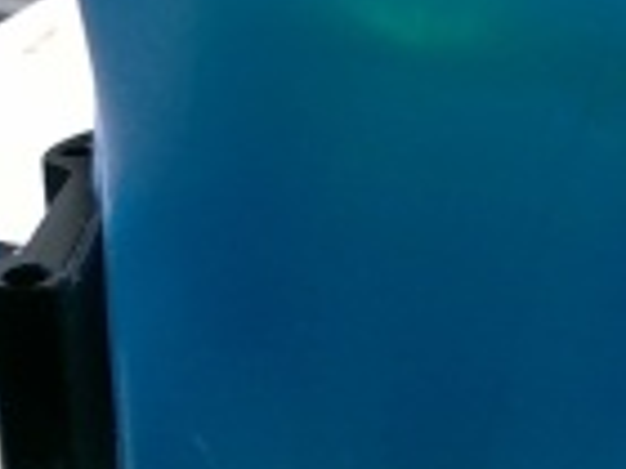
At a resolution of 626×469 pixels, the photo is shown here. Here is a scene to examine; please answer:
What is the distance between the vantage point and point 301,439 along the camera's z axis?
6.6 centimetres

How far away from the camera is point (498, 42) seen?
0.149ft

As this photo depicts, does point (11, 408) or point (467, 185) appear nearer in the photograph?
point (467, 185)

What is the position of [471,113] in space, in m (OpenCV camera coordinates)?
(0.008, -0.006, 0.048)

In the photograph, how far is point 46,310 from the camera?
8.2cm

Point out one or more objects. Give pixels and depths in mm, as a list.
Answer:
- blue bottle (552, 198): 52 mm

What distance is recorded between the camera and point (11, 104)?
464mm

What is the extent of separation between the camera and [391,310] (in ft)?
0.19

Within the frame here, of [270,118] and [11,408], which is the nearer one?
[270,118]

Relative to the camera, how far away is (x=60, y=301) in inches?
3.24

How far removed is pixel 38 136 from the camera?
0.44 metres

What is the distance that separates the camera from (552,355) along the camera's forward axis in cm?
5.9

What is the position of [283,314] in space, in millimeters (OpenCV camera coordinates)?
(-2, 5, 61)
